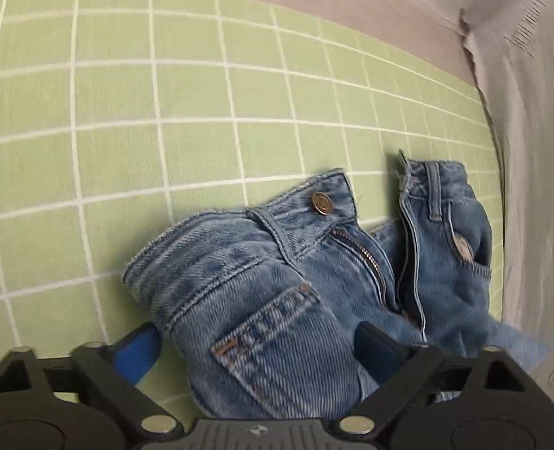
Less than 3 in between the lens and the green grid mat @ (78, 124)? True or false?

False

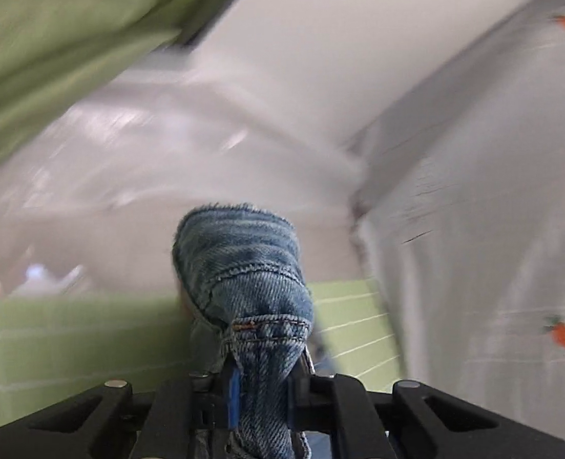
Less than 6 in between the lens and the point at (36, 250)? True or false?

False

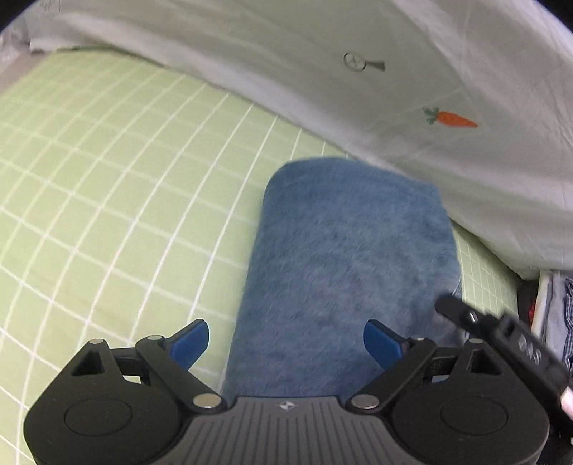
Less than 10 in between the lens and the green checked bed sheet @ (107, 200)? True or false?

True

